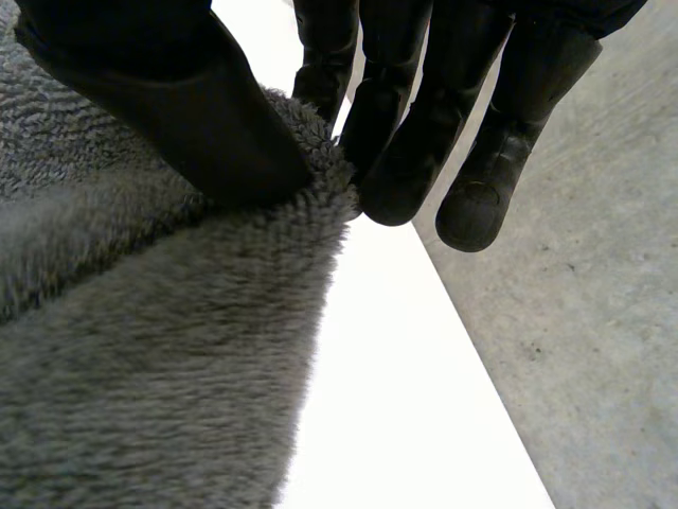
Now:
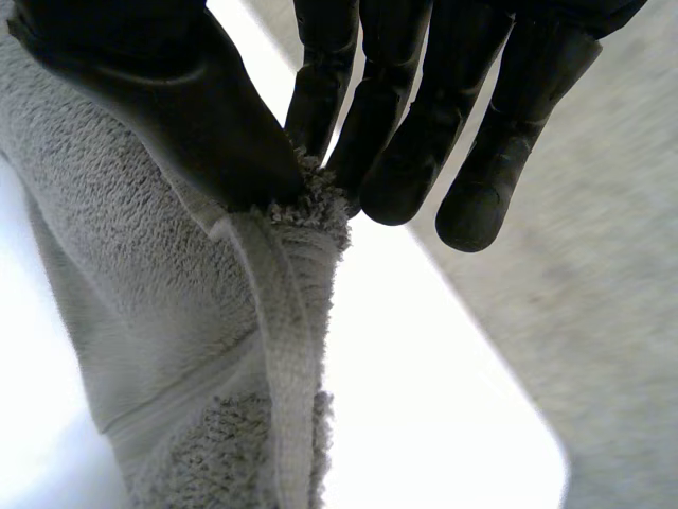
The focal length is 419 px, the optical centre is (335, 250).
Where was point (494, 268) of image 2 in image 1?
[595, 446]
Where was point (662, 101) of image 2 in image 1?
out of view
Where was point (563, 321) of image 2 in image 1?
out of view
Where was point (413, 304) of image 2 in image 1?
[482, 477]
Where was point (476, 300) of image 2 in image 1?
[561, 480]
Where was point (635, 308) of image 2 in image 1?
out of view
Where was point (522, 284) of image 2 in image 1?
[637, 481]
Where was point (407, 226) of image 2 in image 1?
[480, 358]
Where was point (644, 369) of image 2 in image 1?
out of view
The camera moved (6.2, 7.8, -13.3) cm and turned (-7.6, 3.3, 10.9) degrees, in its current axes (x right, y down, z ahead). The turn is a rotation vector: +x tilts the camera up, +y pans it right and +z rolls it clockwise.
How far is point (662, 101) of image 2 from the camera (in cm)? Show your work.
Same point in image 1: out of view, so can't triangulate
Depth ≈ 51.6 cm
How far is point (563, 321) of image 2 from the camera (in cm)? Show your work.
Same point in image 1: out of view, so can't triangulate
Depth ≈ 63.1 cm
